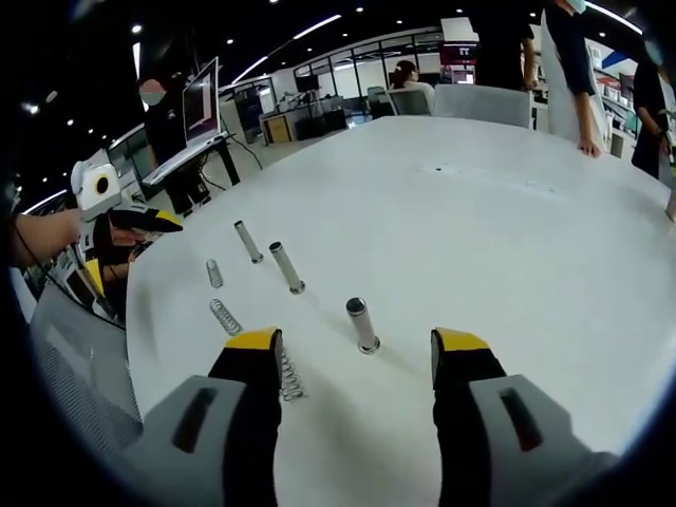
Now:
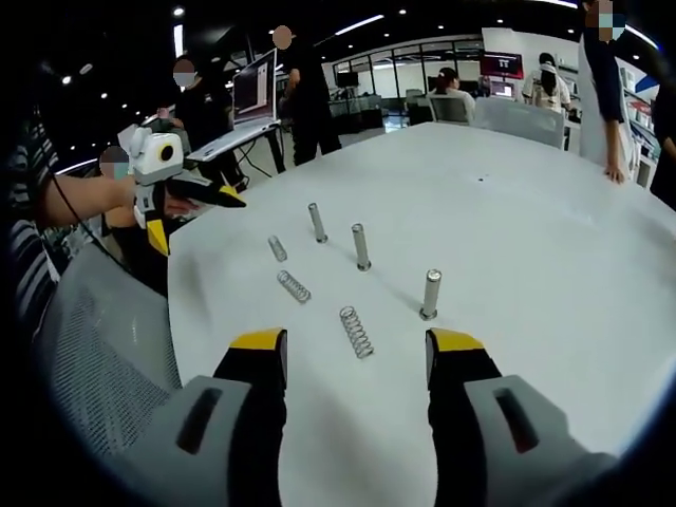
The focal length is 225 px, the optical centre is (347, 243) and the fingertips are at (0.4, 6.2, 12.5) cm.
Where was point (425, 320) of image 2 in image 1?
[366, 354]
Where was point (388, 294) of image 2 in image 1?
[323, 321]
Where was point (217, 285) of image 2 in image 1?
[164, 318]
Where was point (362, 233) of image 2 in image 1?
[284, 253]
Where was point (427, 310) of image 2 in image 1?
[365, 341]
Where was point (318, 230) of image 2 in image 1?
[251, 250]
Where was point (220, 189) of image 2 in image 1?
[156, 215]
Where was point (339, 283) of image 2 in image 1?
[273, 310]
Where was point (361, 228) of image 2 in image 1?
[281, 247]
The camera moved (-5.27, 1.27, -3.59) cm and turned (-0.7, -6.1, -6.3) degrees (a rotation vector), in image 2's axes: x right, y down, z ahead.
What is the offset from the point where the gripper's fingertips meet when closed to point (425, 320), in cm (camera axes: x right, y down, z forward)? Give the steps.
Match in image 1: (366, 354)
Lens distortion: too large to triangulate
Estimated depth ≈ 19.7 cm
Right of the camera ≈ 7.4 cm
Down from the camera ≈ 7.4 cm
From the fingertips = (right, down, depth) − fingertips = (7.4, 7.4, 19.7) − (0.4, 6.2, 12.5) = (7.0, 1.2, 7.2) cm
Between the fingers? no
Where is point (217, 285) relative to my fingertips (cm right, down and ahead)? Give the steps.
Match in image 1: (164, 318)
Lens distortion: too large to triangulate
Estimated depth ≈ 28.6 cm
Right of the camera ≈ -19.3 cm
Down from the camera ≈ 6.3 cm
From the fingertips = (right, down, depth) − fingertips = (-19.3, 6.3, 28.6) − (0.4, 6.2, 12.5) = (-19.7, 0.1, 16.1) cm
Between the fingers? no
